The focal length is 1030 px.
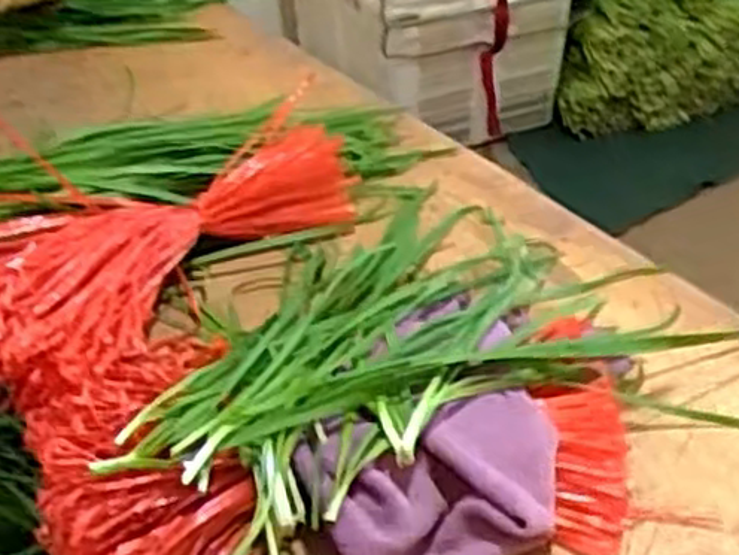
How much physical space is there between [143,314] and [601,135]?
174.9 cm

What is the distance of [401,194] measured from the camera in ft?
2.84

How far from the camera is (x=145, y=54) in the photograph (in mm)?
1074

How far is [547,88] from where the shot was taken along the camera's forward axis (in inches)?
86.48

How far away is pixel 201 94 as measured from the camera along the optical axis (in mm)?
1068

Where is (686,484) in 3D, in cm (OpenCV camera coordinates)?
(18.6, 12.1, 60.7)

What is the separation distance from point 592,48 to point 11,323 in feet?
5.55

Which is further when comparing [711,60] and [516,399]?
[711,60]

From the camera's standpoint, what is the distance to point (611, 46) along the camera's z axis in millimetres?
2121

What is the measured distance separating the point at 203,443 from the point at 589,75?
1.78 m

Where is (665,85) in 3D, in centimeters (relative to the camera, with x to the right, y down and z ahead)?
(63.1, -40.8, 220.6)

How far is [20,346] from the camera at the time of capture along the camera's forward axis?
610mm

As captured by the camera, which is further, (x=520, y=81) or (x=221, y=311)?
(x=520, y=81)

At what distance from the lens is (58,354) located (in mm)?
600

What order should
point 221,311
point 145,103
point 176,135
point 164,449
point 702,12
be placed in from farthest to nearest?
point 702,12
point 145,103
point 176,135
point 221,311
point 164,449

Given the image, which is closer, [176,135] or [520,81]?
[176,135]

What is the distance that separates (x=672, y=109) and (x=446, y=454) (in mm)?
1867

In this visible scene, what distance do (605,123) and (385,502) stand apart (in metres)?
1.82

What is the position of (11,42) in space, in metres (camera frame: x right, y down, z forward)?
(-0.394, -0.258, 1.122)

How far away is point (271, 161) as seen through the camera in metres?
0.80

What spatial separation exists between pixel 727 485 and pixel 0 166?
22.07 inches

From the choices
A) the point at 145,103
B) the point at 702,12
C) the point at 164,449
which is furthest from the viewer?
the point at 702,12

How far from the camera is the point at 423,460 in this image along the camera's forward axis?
570 mm
